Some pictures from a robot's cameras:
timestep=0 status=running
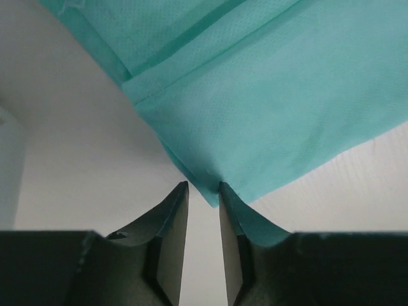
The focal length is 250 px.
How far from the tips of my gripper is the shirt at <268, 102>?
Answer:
6.3 centimetres
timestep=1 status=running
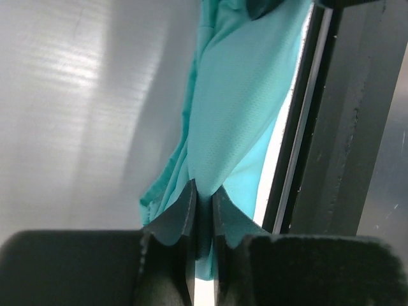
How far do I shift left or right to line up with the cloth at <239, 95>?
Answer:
Right by 1.9 centimetres
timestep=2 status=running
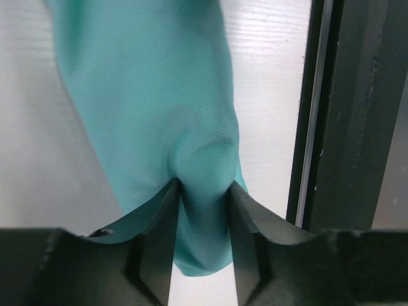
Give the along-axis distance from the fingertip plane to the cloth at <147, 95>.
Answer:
2.7 centimetres
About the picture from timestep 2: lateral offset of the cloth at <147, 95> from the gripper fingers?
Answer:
Left by 2.9 centimetres
